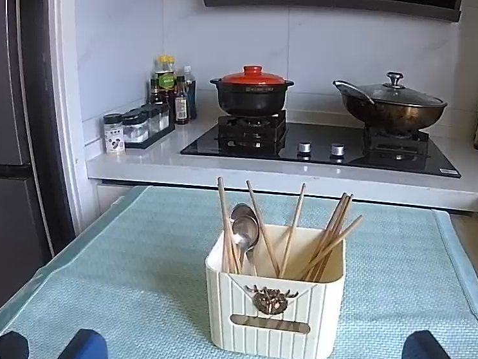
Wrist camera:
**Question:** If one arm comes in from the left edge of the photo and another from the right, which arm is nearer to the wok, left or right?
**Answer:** right

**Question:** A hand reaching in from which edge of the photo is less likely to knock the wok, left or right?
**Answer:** left

